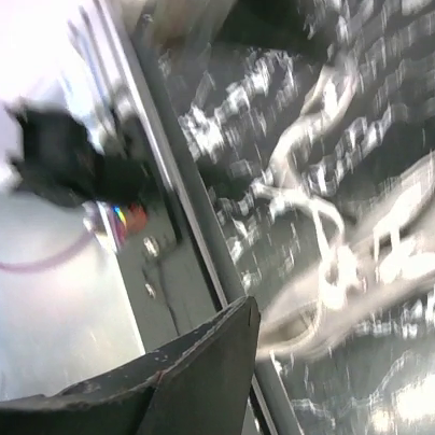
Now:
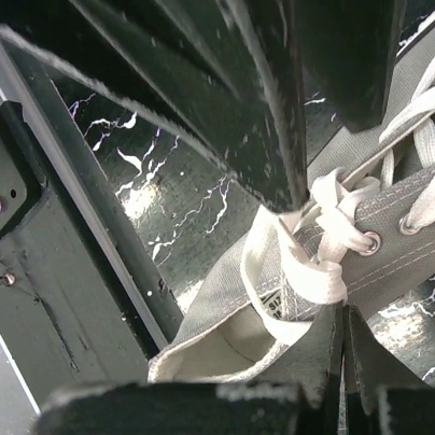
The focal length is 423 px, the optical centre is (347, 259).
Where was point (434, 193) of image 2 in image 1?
[392, 266]
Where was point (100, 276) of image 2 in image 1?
[209, 294]
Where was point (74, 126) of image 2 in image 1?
[209, 204]
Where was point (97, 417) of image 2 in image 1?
on the gripper
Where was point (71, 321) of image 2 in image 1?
[184, 321]
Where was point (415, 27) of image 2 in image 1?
[405, 178]
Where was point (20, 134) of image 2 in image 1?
[176, 204]
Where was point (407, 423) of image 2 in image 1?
on the gripper
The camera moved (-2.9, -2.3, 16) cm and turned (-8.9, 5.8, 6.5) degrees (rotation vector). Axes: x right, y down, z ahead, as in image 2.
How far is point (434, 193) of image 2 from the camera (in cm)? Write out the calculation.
In image 1: (392, 266)
Lens distortion: small
With the camera's turn undone = (392, 266) rotated by (8.9, -5.8, -6.5) degrees = (346, 197)
Parallax in x = 346 - 434 = -88 px
Pixels from centre = 346 - 347 = -1 px
Depth = (focal length * move right - pixels from centre * move ahead) / parallax = (423 * (-2.9) - (-1) * 16) / (-88) = (-1226.7 - (-16)) / (-88) = -1210.7 / (-88) = 13.8 cm
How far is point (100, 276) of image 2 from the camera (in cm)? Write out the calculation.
In image 1: (209, 294)
Lens distortion: small
With the camera's turn undone = (209, 294) rotated by (8.9, -5.8, -6.5) degrees = (162, 247)
Parallax in x = 162 - 100 = 62 px
Pixels from centre = 162 - 347 = -185 px
Depth = (focal length * move right - pixels from centre * move ahead) / parallax = (423 * (-2.9) - (-185) * 16) / 62 = (-1226.7 - (-2960)) / 62 = 1733.3 / 62 = 28.0 cm
